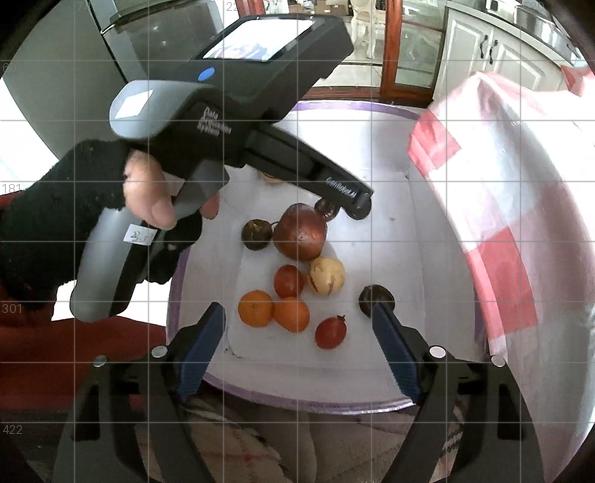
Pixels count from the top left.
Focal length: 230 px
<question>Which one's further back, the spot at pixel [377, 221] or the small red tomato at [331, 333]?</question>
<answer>spot at pixel [377, 221]</answer>
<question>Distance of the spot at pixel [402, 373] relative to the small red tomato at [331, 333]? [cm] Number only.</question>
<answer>15.5</answer>
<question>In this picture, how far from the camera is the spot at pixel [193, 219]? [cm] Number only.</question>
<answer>11.5</answer>
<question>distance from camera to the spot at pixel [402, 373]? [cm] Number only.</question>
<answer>7.2</answer>
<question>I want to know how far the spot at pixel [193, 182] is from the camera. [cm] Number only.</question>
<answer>7.2</answer>
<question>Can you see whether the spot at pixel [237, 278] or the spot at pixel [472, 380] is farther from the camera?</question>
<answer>spot at pixel [237, 278]</answer>
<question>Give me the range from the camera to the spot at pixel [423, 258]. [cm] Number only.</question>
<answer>25.8</answer>
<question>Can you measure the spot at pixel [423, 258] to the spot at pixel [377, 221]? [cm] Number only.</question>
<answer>7.9</answer>
